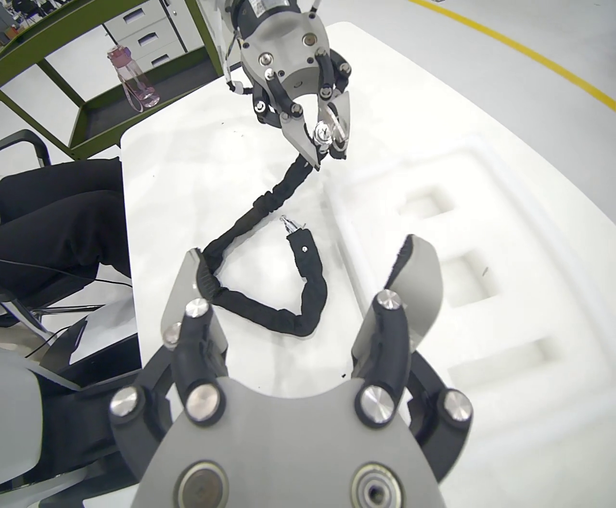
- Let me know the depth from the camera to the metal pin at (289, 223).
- Around 32.5 cm.
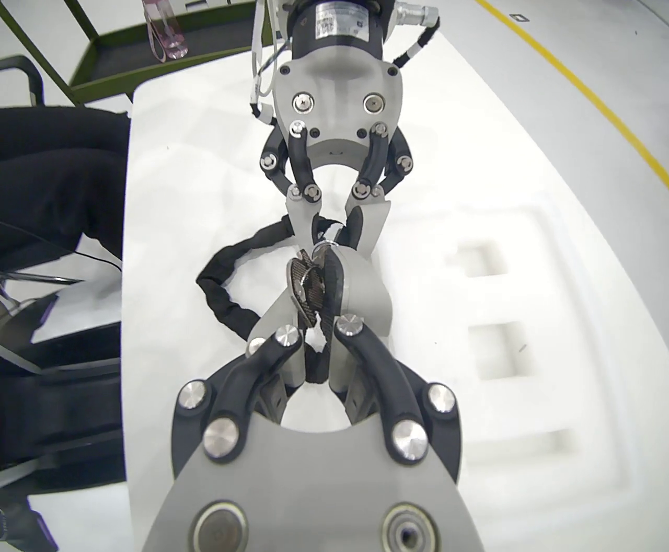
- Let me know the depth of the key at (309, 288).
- Around 11.4 cm.
